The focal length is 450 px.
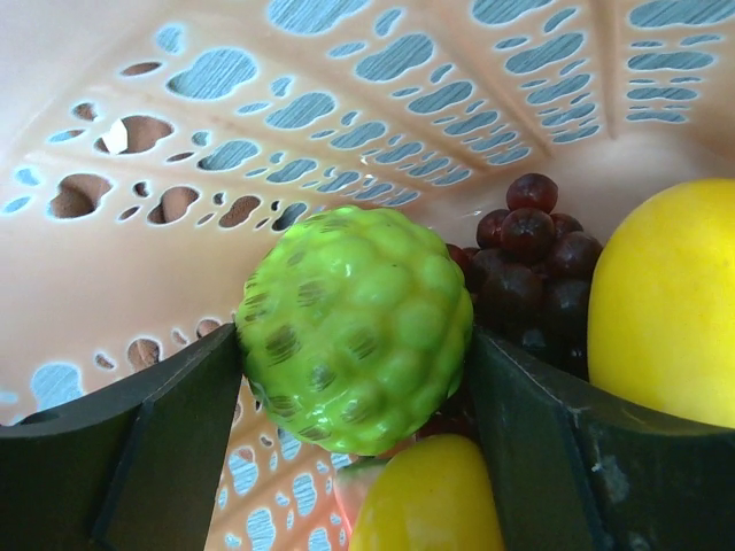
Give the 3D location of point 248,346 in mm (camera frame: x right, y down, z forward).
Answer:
(-30, 18, 122)

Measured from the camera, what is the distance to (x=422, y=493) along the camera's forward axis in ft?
0.409

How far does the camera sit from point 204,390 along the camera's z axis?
0.111 m

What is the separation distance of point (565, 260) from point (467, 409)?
58 mm

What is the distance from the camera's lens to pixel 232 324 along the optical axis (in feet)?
0.454

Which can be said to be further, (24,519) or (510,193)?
(510,193)

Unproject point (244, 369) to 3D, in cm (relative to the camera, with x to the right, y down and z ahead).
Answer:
(-3.3, 2.5, 12.7)

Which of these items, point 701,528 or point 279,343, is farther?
point 279,343

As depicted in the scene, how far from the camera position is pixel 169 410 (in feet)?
0.299

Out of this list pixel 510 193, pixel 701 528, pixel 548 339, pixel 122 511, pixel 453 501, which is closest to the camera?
pixel 701 528

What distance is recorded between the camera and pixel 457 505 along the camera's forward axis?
12.0 centimetres

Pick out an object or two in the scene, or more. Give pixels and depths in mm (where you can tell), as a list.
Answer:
- bumpy lime-green ball (357, 327): 112 mm
- yellow-orange fruit (672, 303)

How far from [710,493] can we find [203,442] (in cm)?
10.0

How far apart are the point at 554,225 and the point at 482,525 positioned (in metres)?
0.096

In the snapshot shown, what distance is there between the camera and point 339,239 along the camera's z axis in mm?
124

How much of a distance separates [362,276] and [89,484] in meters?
0.072

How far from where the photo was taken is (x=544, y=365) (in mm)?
104

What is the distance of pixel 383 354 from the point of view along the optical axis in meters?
0.113
